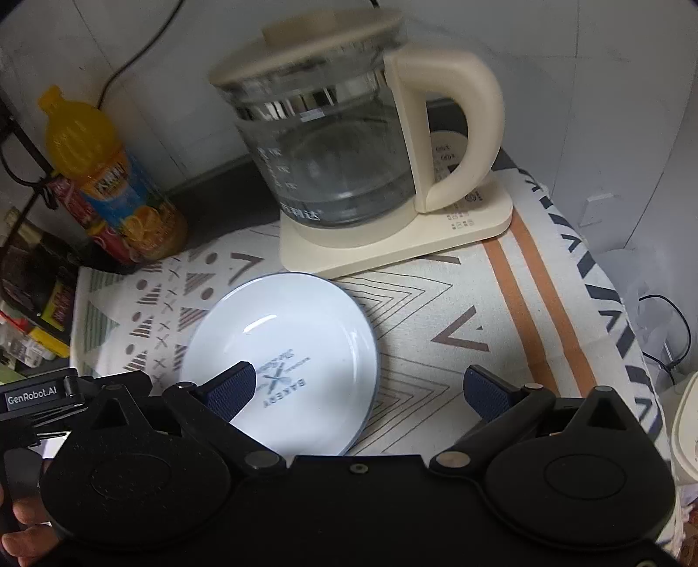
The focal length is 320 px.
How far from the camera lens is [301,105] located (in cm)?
17.2

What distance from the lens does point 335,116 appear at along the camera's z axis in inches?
7.11

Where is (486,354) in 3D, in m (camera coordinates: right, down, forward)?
(0.096, 0.050, 0.227)

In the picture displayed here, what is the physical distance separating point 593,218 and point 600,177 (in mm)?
130

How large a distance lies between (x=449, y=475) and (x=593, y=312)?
0.795ft

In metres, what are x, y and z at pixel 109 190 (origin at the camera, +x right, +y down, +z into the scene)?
(-0.276, -0.107, 0.271)

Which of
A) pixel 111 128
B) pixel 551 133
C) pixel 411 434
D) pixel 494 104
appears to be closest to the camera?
pixel 494 104

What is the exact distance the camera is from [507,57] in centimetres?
30.1

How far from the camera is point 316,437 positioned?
0.22 metres

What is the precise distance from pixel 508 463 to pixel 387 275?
0.23 metres

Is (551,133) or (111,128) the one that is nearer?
(111,128)

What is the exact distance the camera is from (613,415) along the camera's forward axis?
0.212 ft

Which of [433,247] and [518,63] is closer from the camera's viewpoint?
[433,247]

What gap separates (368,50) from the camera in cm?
15.0

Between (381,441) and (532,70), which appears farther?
(532,70)

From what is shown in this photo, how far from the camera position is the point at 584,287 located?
23.1cm

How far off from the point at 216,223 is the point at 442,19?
0.36m

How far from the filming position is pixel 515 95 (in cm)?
35.0

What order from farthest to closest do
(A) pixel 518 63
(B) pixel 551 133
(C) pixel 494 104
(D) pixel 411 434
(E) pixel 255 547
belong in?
(B) pixel 551 133 > (A) pixel 518 63 > (D) pixel 411 434 > (C) pixel 494 104 > (E) pixel 255 547

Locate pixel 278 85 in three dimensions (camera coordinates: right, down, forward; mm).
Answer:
(-47, -118, 159)

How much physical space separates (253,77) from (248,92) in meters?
0.01

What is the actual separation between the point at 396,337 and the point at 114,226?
355 mm

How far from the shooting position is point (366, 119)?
18.6cm
